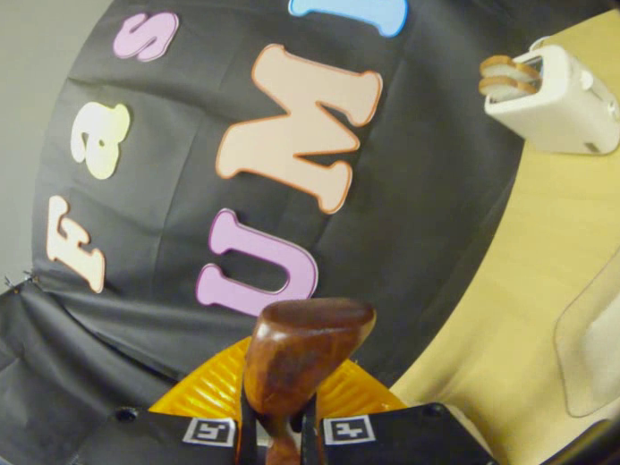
the spoon seen at (303, 349) observed depth (mm) = 63
depth at the spot at pixel (403, 314) (mm) = 667
the spot at pixel (79, 49) observed depth (mm) = 531
farther target (the spot at pixel (131, 209), the spot at pixel (309, 362)) = spot at pixel (131, 209)
